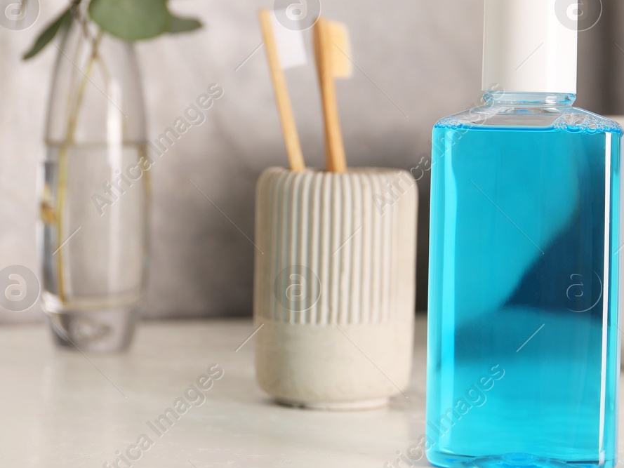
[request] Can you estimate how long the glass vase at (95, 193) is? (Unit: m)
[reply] 0.155 m.
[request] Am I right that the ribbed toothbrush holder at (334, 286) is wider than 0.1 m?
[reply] No.
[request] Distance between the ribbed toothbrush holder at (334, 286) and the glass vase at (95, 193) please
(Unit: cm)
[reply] 15.7 cm.
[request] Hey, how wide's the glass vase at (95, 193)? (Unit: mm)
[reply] 52 mm.
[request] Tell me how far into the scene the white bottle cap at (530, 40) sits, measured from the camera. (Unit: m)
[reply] 0.564 m.
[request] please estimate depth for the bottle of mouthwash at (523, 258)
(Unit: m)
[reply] 0.555 m.
